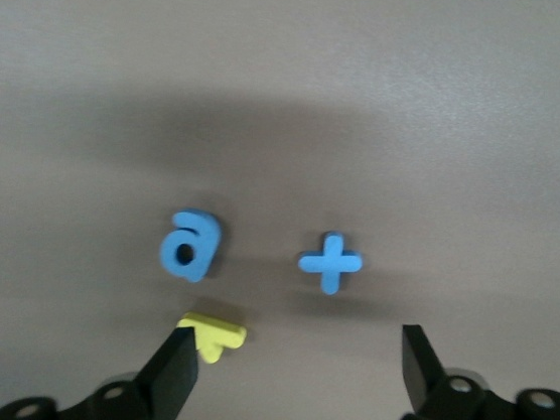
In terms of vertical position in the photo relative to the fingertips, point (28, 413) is further down.
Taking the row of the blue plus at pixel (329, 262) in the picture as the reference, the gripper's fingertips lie below it.
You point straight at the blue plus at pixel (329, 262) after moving 1.4 cm to the right and 2.5 cm up.
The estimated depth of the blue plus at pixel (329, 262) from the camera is 18.8 cm.
